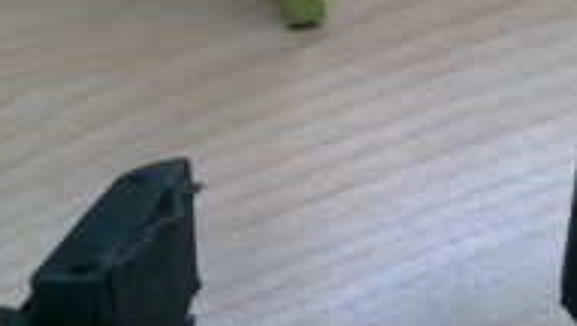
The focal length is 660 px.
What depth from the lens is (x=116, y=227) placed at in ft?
0.253

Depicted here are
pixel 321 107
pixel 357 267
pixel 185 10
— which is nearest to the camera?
pixel 357 267

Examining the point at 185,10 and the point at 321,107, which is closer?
the point at 321,107

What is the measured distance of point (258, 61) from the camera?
0.533 feet

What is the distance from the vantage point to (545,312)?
0.386 ft

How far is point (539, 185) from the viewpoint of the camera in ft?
0.442

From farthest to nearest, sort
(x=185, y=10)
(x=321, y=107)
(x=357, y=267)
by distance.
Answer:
(x=185, y=10), (x=321, y=107), (x=357, y=267)

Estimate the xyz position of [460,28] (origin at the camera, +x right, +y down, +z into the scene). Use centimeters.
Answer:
(4.4, -3.4, 16.6)

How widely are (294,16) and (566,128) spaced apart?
0.229 ft

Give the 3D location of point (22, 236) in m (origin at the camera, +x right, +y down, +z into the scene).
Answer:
(-0.054, 0.015, 0.135)

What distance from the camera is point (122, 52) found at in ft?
0.549

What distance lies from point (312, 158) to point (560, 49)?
0.069m

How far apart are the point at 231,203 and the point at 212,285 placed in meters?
0.019

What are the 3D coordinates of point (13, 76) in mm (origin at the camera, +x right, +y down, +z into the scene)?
(-67, -21, 164)

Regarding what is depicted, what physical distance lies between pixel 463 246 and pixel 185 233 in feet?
0.200

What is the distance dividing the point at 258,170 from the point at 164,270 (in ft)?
0.198

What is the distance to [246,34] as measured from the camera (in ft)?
0.554

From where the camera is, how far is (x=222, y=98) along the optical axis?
156 millimetres

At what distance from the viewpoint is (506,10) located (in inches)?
6.65

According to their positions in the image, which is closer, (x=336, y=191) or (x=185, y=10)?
(x=336, y=191)

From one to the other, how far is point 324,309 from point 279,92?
5.7 centimetres

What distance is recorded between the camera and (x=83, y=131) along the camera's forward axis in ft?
0.498
